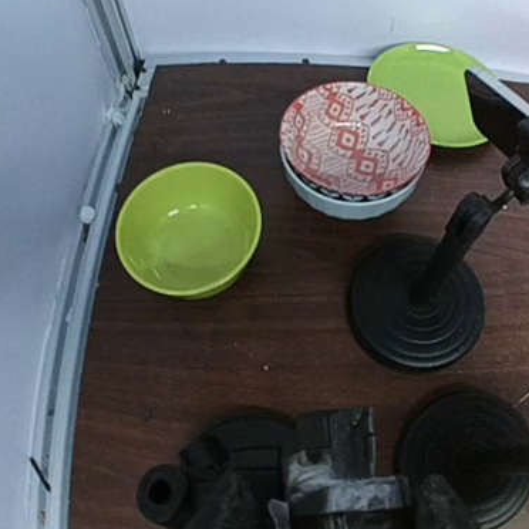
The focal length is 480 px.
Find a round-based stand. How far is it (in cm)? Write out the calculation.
Pixel: (408, 336)
Opposite edges: (357, 267), (471, 347)
Size in the image = √((471 − 357)² + (347 − 267)²) = 139 px
Real size ≈ 11.0 cm
Depth = focal length × real size / size in the image = 480 × 11.0 / 139 = 38.0 cm
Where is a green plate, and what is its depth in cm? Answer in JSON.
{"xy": [424, 73], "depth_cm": 49.2}
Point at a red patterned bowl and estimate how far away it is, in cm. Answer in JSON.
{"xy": [351, 135], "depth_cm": 41.4}
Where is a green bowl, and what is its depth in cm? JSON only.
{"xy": [191, 222], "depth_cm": 39.0}
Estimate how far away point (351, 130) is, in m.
0.414
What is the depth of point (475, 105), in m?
0.325
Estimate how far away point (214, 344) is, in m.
0.361
